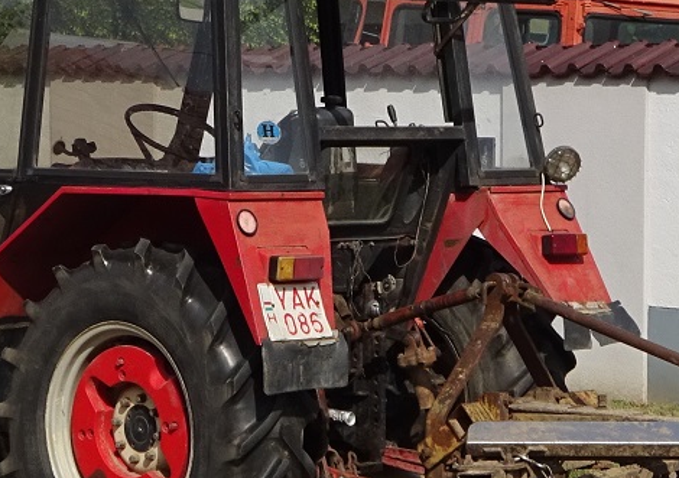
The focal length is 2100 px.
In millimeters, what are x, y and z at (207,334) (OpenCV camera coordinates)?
(-413, 298, 6600)

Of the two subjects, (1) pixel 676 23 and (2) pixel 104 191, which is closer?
(2) pixel 104 191

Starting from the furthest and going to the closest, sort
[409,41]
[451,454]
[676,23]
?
[676,23] → [409,41] → [451,454]

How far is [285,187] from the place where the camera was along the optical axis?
6.75 m

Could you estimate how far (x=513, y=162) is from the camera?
25.2ft

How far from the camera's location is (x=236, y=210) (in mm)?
6585

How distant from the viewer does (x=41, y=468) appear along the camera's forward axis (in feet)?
23.4

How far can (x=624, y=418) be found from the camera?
658 cm

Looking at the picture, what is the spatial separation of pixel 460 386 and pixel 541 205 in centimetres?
105

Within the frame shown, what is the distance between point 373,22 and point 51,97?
1.21 metres

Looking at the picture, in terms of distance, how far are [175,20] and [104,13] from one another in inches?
14.0

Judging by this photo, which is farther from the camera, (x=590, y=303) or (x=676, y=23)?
(x=676, y=23)

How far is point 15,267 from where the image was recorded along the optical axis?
24.4ft

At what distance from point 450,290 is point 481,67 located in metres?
0.84

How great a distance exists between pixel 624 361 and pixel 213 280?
5616mm

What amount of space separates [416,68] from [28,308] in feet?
5.45

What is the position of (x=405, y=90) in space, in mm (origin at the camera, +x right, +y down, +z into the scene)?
(235, -532, 7507)

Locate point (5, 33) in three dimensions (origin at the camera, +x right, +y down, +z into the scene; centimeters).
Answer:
(-119, -73, 751)

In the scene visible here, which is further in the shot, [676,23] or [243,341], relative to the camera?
[676,23]

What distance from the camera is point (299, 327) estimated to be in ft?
21.6

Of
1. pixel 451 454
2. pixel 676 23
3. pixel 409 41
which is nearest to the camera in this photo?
pixel 451 454

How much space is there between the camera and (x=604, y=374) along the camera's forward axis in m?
12.1

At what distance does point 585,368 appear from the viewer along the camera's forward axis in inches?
478
